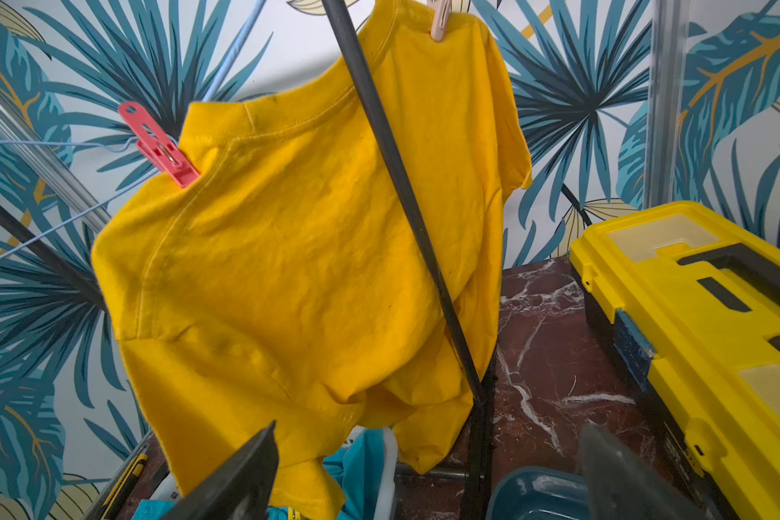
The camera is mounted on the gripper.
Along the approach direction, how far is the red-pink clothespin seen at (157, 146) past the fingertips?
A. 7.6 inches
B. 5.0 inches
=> B.
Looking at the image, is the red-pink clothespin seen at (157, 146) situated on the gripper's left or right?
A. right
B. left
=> B.
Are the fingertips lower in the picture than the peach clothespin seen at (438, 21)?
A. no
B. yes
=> B.
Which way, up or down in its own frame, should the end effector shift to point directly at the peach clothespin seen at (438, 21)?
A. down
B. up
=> B.
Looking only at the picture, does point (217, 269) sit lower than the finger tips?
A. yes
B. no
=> B.
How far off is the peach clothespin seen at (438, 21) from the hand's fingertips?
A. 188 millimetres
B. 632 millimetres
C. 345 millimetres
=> C.
